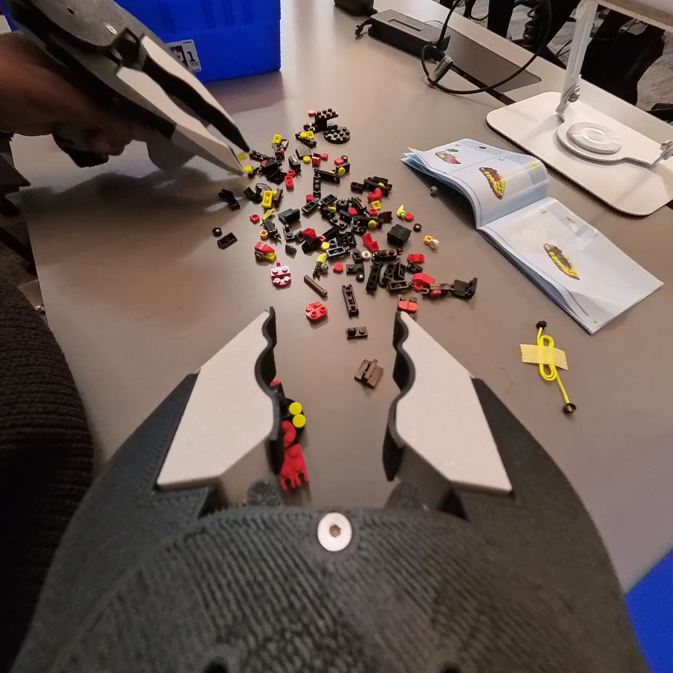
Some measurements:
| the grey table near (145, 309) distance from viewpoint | 22.1 centimetres |
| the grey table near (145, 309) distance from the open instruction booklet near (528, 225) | 35.5 centimetres |
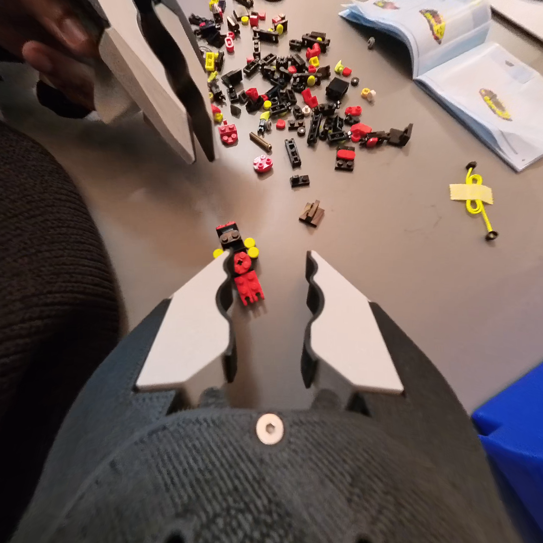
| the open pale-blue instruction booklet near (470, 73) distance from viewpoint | 22.9 centimetres |
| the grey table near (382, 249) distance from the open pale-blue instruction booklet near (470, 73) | 21.9 centimetres |
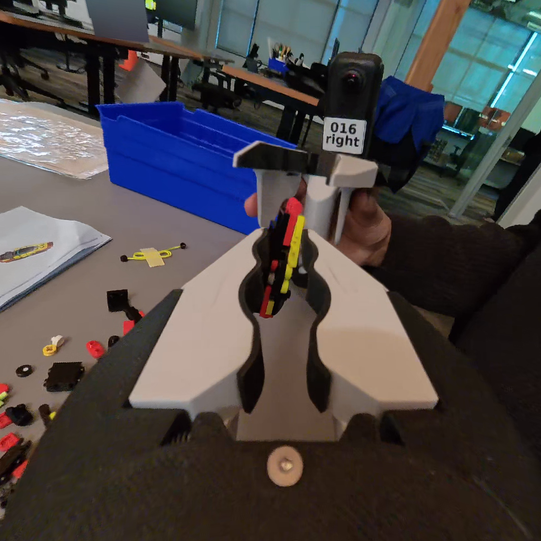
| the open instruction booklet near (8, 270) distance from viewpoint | 27.2 centimetres |
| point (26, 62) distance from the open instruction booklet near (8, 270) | 426.1 centimetres |
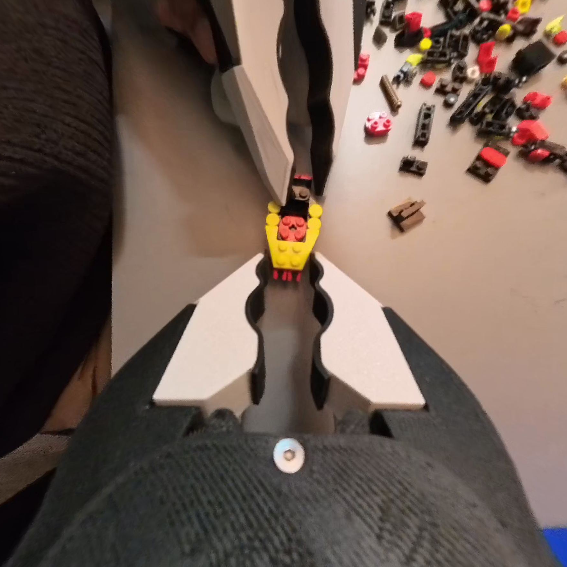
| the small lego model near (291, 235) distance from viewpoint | 15.1 centimetres |
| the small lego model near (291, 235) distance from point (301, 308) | 4.4 centimetres |
